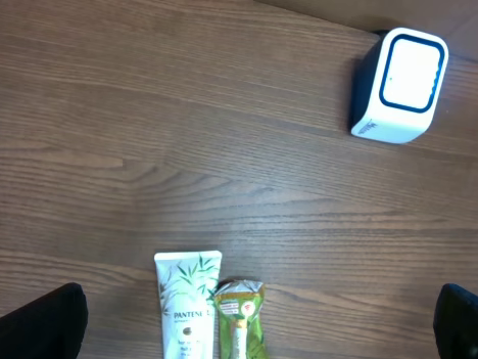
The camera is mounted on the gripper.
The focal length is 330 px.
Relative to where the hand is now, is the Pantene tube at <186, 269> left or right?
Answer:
Left
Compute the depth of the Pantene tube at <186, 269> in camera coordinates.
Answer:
Roughly 0.378 m
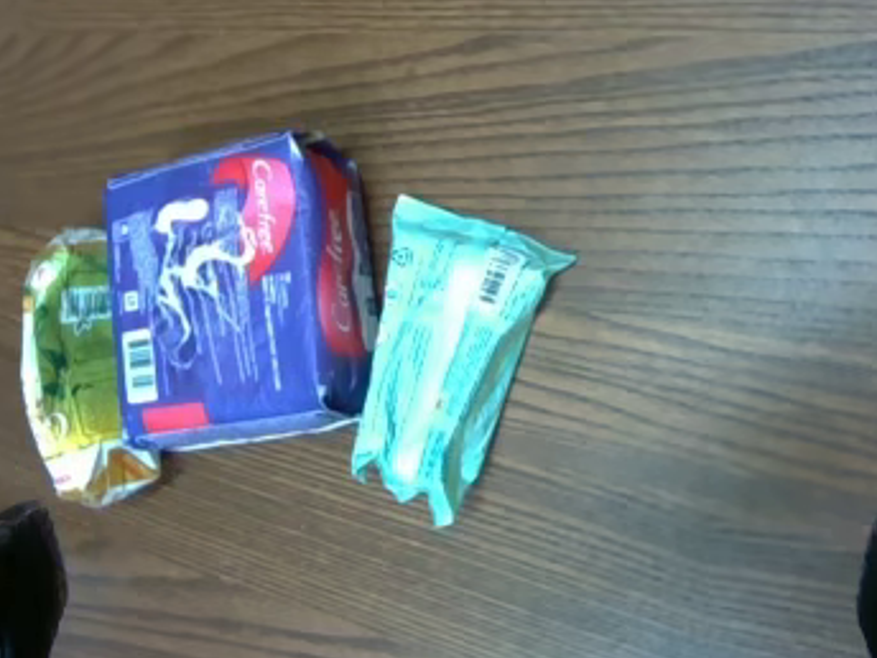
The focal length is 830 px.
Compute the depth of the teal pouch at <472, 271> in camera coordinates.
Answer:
Roughly 0.354 m
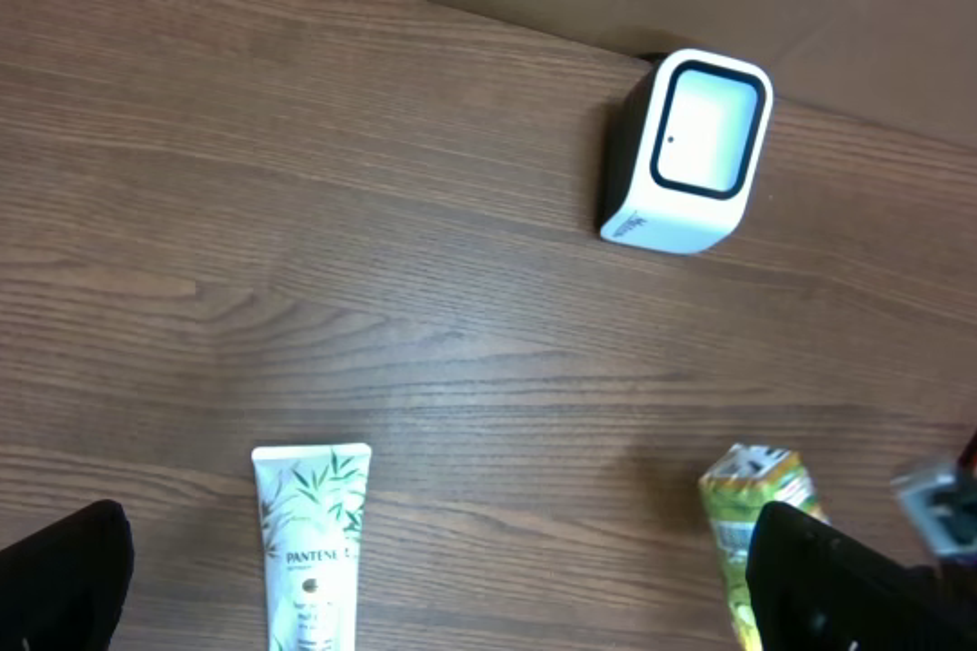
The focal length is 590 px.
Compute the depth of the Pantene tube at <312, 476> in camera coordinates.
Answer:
Roughly 0.384 m
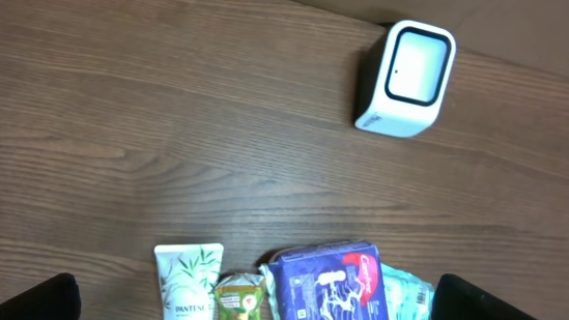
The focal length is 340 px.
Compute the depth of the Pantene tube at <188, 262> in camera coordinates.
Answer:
Roughly 0.378 m
